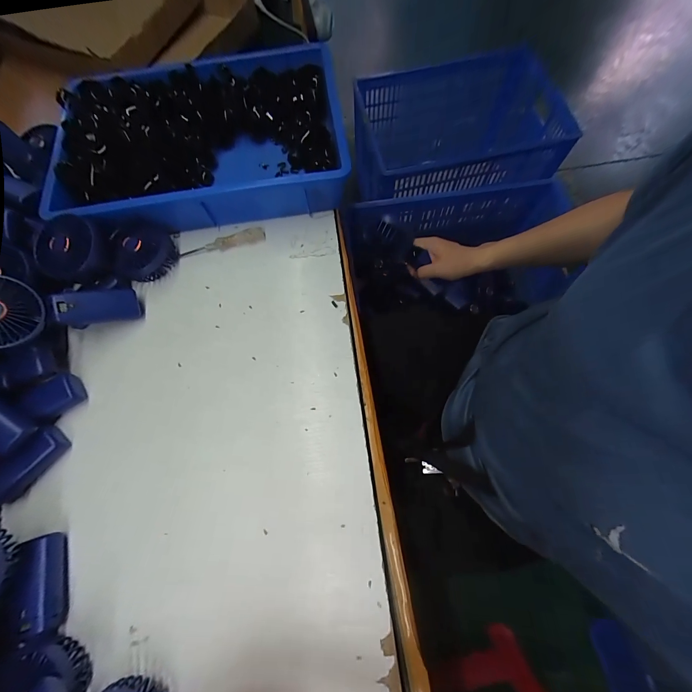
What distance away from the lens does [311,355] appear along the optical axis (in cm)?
42.4

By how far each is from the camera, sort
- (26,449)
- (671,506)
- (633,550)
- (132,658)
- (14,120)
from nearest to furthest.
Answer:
(671,506) → (633,550) → (132,658) → (26,449) → (14,120)

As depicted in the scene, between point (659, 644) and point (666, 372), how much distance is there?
7.33 inches

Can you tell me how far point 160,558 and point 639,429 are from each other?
1.570 feet

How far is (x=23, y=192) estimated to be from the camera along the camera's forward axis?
1.475 feet

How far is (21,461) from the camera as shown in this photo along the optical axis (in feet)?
1.203

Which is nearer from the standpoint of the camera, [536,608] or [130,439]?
[130,439]

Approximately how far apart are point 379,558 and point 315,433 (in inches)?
6.08

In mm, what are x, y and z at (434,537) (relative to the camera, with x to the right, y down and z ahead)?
(146, 317, 512)

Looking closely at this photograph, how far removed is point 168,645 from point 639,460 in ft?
1.556

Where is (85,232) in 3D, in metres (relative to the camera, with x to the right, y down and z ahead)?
(-0.344, -0.150, 0.408)

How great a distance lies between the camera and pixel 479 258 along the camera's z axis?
1.652 feet

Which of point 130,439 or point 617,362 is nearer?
point 617,362

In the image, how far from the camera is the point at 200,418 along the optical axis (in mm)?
407

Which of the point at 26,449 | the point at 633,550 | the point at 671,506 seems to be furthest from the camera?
the point at 26,449

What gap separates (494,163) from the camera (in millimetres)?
1110

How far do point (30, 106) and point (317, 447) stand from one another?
2.919 ft

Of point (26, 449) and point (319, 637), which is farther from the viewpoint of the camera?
point (26, 449)

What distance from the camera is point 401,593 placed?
35.0 centimetres

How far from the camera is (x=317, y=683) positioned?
0.315 metres

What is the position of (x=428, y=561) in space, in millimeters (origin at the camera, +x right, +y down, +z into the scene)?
(134, 352, 504)

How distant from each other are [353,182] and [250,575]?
1160 mm

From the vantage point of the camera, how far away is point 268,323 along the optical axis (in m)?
0.442
